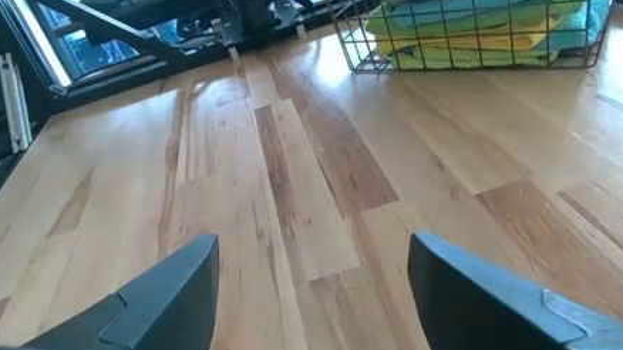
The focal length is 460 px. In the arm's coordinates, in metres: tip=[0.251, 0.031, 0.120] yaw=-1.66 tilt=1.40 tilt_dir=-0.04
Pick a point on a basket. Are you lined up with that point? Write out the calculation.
Basket: at (499, 2)
Going straight down, the gripper lands: below the picture
Error right in the picture ≈ 0.179 m
Error up in the picture ≈ 0.348 m
Picture right, in the arm's axes = (cos(yaw), sin(yaw)) = (cos(-1.66), sin(-1.66)) = (-0.089, -0.996)
Picture up, in the arm's axes = (-sin(yaw), cos(yaw)) = (0.996, -0.089)
Move = error right * picture right + error up * picture up = 0.179 * (-0.089, -0.996) + 0.348 * (0.996, -0.089) = (0.331, -0.209) m
Target = tip + move = (0.251, 0.031) + (0.331, -0.209) = (0.582, -0.178) m
Length of the move = sqrt(0.331^2 + (-0.209)^2) = 0.391 m
Lined up (within 0.02 m)? 0.391 >= 0.02, so no
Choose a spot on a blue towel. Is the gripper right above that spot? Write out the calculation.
Blue towel: at (420, 13)
Going straight down, the gripper lands: below the picture
Error right in the picture ≈ 0.118 m
Error up in the picture ≈ 0.389 m
Picture right, in the arm's axes = (cos(yaw), sin(yaw)) = (cos(-1.66), sin(-1.66)) = (-0.089, -0.996)
Picture up, in the arm's axes = (-sin(yaw), cos(yaw)) = (0.996, -0.089)
Move = error right * picture right + error up * picture up = 0.118 * (-0.089, -0.996) + 0.389 * (0.996, -0.089) = (0.377, -0.152) m
Target = tip + move = (0.251, 0.031) + (0.377, -0.152) = (0.628, -0.121) m
Length of the move = sqrt(0.377^2 + (-0.152)^2) = 0.406 m
Lined up (within 0.02 m)? 0.406 >= 0.02, so no
